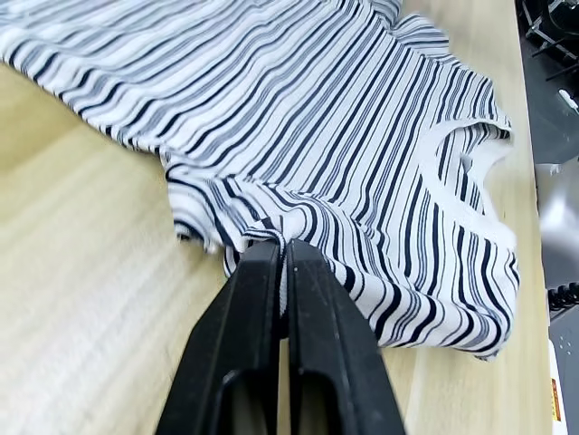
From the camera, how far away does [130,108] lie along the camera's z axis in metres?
0.155

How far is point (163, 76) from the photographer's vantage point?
175 millimetres

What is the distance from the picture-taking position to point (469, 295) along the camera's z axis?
0.161 m

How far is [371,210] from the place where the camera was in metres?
0.178

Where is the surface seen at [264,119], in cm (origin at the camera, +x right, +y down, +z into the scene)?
(-1.8, -7.7, 18.6)

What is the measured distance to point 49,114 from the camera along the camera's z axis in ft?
0.474

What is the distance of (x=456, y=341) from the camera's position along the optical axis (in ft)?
0.435

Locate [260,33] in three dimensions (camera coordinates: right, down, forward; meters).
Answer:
(-0.027, -0.168, 0.232)

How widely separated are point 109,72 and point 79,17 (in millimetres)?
55

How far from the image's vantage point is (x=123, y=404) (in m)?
0.103

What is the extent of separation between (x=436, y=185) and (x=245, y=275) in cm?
19.0

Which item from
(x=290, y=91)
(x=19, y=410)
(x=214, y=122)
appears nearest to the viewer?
(x=19, y=410)

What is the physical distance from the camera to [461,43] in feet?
1.267

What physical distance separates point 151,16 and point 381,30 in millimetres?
242

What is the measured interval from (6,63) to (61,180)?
0.087 meters

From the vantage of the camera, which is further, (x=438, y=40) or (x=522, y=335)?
(x=438, y=40)

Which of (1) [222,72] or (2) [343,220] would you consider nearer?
(2) [343,220]

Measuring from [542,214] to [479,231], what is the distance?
0.127m

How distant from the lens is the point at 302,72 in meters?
0.231

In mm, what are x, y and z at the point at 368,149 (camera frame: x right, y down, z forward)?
(58, -63, 207)

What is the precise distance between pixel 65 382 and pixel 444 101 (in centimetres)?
35.0

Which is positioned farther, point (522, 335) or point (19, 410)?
point (522, 335)

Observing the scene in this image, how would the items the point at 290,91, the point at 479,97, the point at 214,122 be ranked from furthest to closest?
the point at 479,97, the point at 290,91, the point at 214,122
